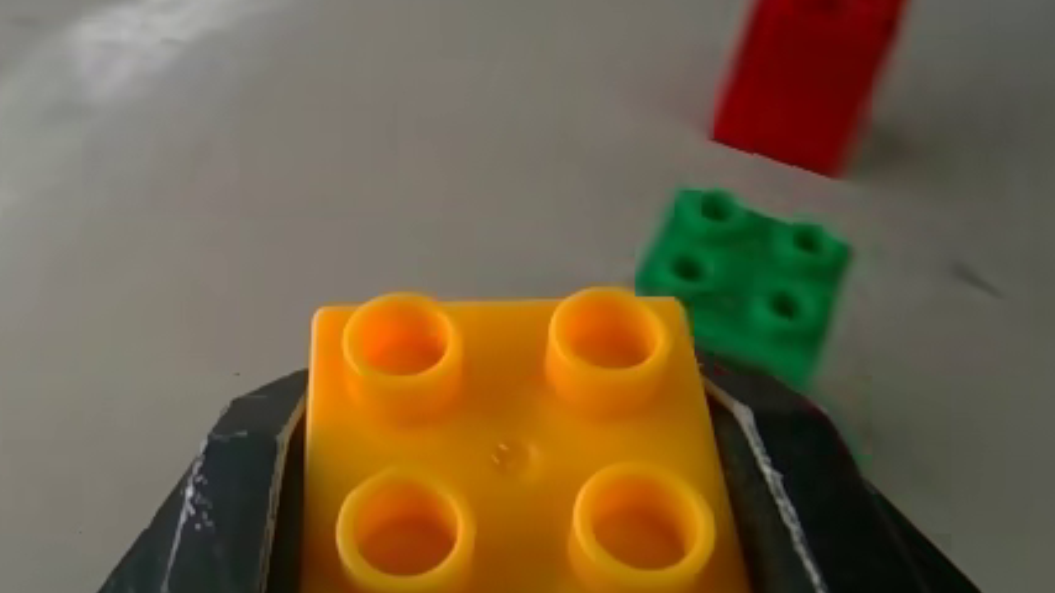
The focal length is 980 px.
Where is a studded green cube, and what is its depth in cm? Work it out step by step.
Position in the image: (757, 280)
Opposite edges: (654, 243), (830, 316)
Size in the image = √((830 − 654)² + (316 − 243)²) = 191 px
True size ≈ 3.2 cm
Depth = focal length × true size ÷ size in the image = 980 × 3.2 ÷ 191 = 16.4 cm
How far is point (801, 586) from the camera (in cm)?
6.3
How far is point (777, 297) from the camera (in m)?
0.162
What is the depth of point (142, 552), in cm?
6.8
